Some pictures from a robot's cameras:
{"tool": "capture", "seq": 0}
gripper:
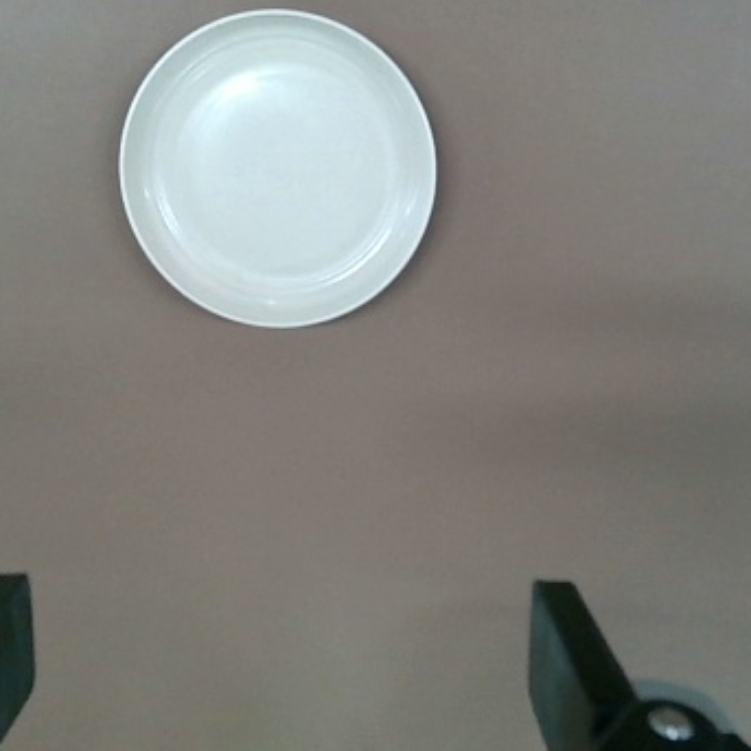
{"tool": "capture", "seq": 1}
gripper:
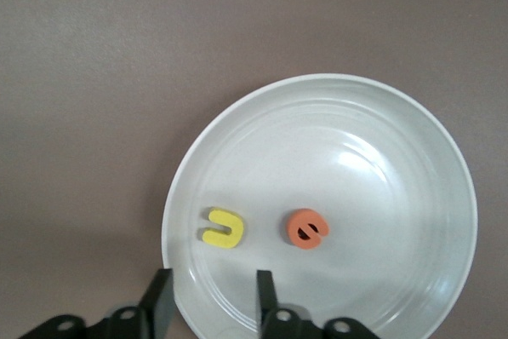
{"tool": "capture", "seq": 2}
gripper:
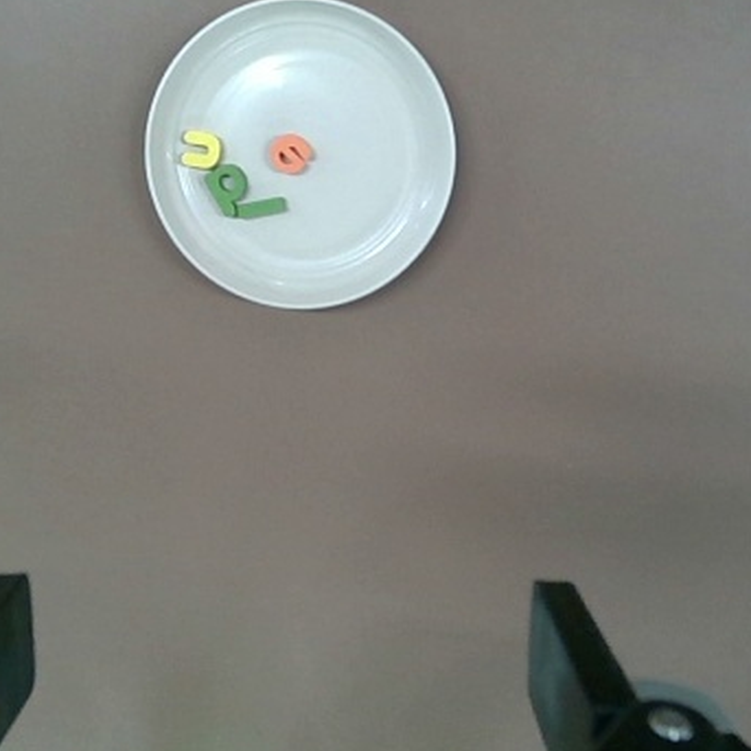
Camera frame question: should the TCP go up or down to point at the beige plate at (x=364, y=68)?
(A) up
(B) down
(A)
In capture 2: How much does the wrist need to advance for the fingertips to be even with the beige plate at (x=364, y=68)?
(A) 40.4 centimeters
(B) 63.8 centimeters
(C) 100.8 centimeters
(A)
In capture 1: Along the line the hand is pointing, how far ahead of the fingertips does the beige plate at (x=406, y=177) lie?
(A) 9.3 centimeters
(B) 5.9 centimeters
(B)
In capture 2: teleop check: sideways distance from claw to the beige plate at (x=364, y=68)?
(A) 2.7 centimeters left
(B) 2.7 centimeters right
(B)
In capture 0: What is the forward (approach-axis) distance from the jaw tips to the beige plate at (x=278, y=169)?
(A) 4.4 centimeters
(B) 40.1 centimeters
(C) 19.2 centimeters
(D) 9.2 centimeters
(B)
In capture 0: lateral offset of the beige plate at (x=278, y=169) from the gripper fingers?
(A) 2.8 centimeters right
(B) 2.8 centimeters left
(B)
